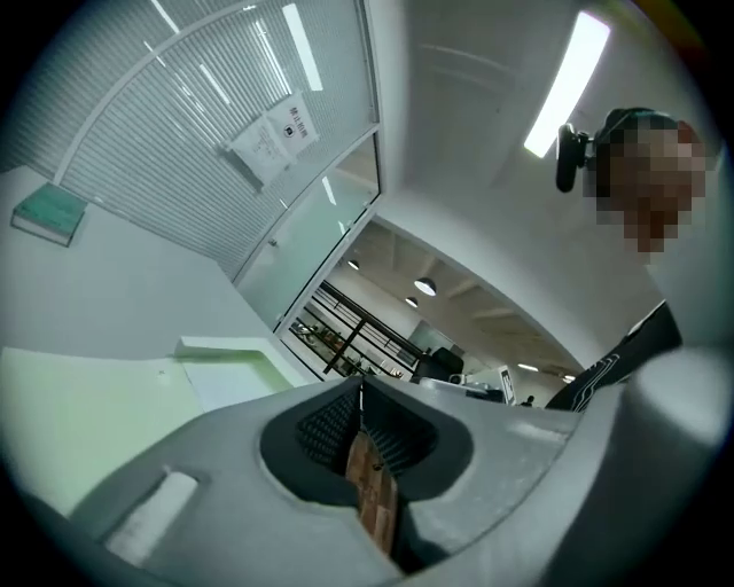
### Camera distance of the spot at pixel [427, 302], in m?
6.31 m

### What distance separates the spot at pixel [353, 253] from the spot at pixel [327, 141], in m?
5.68 m

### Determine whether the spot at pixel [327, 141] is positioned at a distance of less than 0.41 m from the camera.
nope

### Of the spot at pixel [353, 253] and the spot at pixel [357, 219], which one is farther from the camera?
the spot at pixel [353, 253]

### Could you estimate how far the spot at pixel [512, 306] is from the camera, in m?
1.91 m

